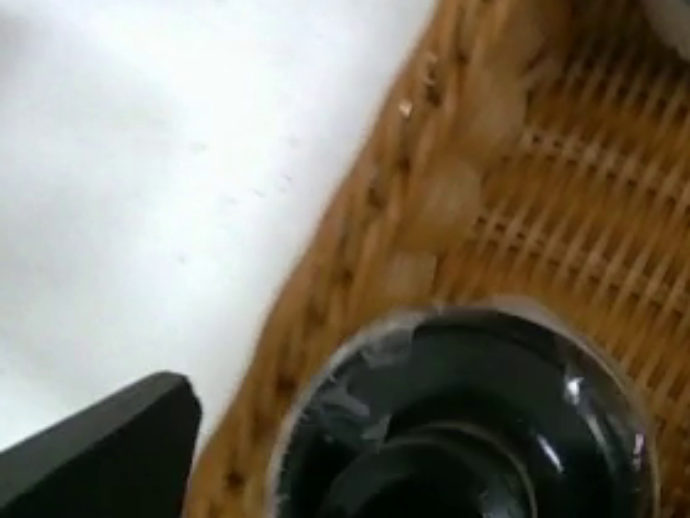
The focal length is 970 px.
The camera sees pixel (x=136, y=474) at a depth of 131 millimeters.
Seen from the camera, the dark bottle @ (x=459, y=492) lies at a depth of 109 millimeters.
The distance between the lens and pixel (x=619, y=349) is 243 millimeters.
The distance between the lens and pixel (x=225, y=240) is 286 millimeters.
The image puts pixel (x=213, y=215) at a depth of 288 millimeters.
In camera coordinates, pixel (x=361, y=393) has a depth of 144 millimeters.
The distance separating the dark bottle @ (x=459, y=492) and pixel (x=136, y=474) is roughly 45 millimeters.
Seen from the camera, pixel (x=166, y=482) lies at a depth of 141 millimeters.
